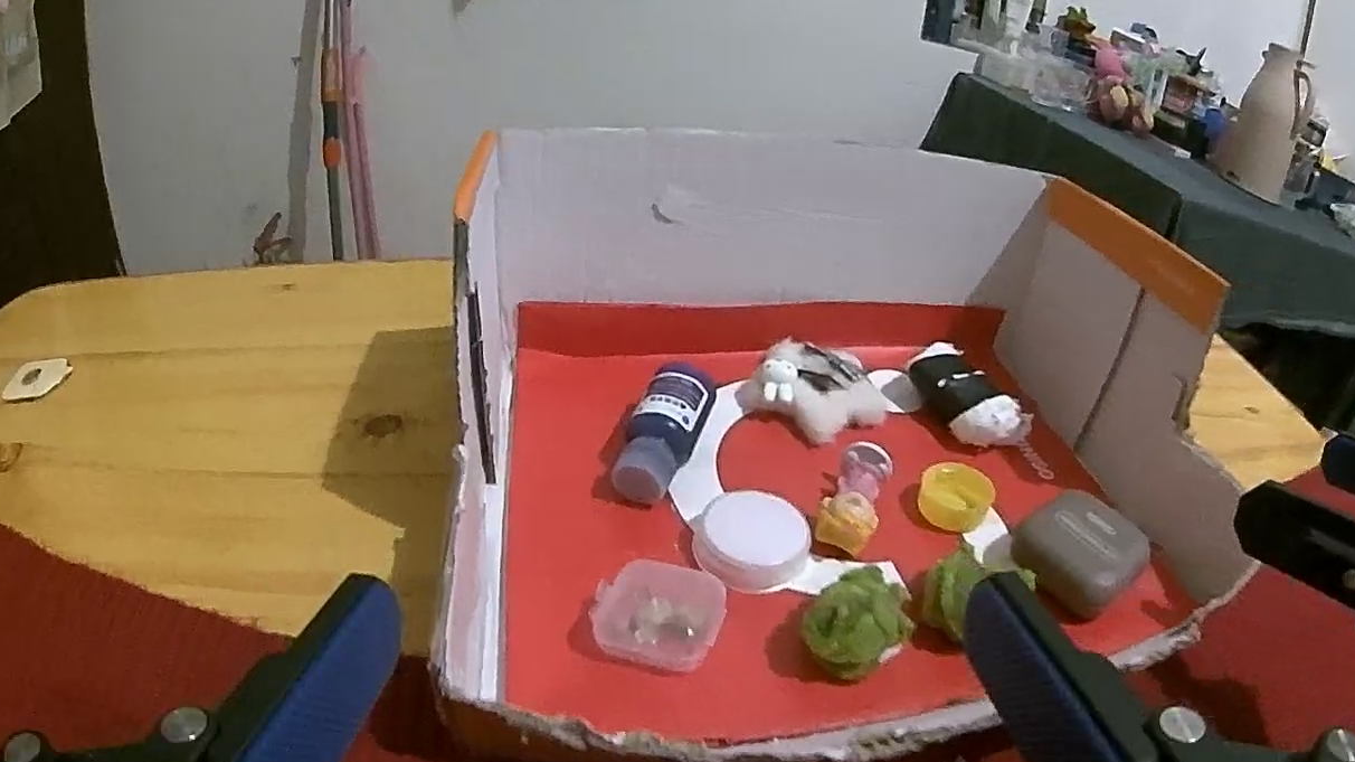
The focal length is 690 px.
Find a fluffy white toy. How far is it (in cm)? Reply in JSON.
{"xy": [825, 391], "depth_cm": 30.6}
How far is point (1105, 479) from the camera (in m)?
0.282
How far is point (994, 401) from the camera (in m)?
0.293
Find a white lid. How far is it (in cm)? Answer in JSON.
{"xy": [750, 537], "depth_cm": 22.9}
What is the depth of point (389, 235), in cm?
147.2
